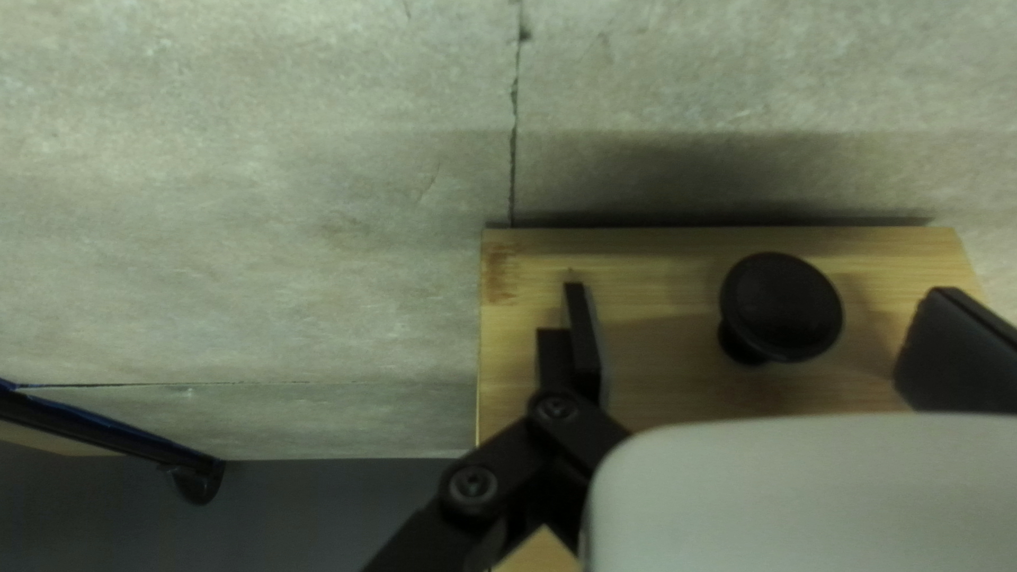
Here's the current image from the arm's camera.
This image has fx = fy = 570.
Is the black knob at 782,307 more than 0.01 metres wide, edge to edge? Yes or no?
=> Yes.
